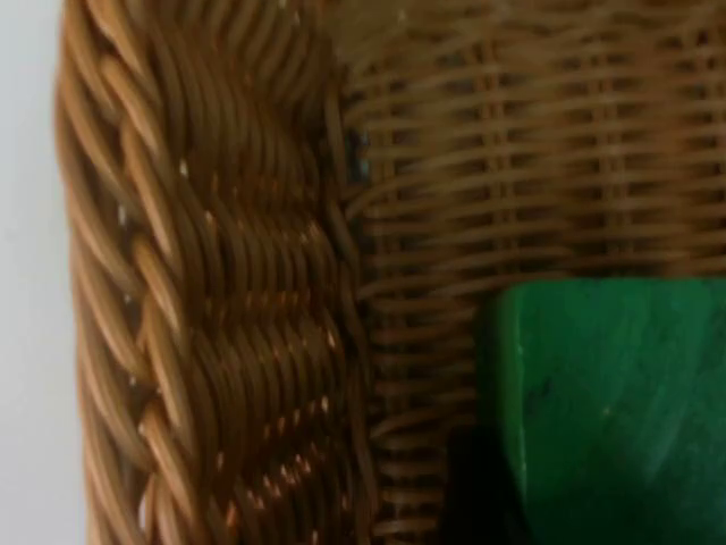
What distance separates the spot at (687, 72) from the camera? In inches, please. 5.8 in
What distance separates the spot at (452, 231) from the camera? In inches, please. 5.7 in
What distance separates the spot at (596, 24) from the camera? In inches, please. 5.8 in
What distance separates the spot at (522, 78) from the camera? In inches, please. 5.8 in
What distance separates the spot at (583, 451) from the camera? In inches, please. 3.4 in
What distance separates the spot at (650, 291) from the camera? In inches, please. 3.5 in
